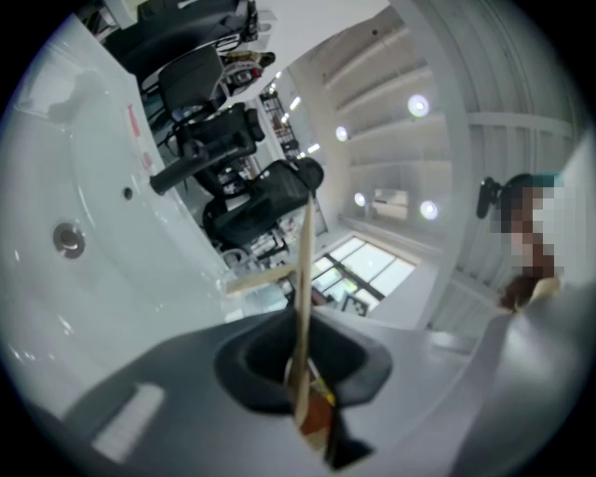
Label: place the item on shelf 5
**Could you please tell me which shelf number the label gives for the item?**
Shelf 5

**Am I right that the point near (209,149) is closer to the camera than point (397,136), or not? Write 1 for yes and 0 for no.**
1

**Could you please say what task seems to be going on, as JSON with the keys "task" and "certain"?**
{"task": "holding or moving a thin, flat tan item near a white table", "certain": false}

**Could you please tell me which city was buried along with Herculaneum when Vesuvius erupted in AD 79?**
Pompeii

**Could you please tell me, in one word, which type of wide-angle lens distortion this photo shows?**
Fisheye

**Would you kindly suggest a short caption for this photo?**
Tilted wrist-camera view of an office

**I'd like to know which is nearer the camera: point (342,302) or point (275,176). Reply in plain English.**
Checking point (342,302) against point (275,176), the one with less depth is point (342,302).

